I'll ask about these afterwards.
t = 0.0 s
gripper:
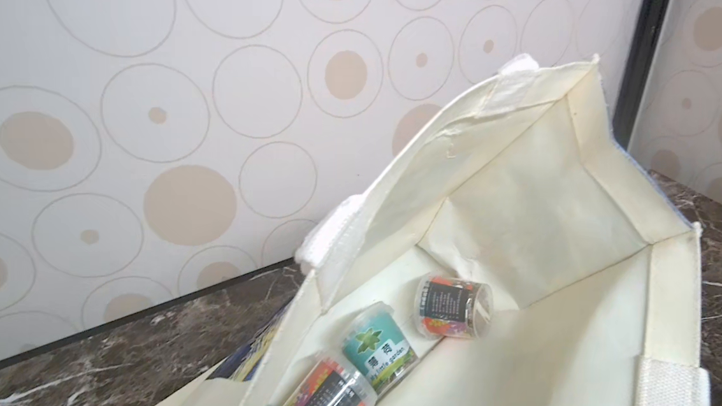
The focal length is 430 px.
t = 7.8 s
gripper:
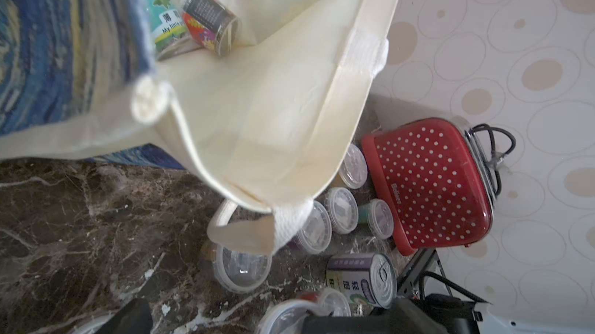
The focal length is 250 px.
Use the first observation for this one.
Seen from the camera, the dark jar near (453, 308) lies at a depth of 17 inches.
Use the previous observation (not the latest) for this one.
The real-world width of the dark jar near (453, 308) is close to 3 inches.
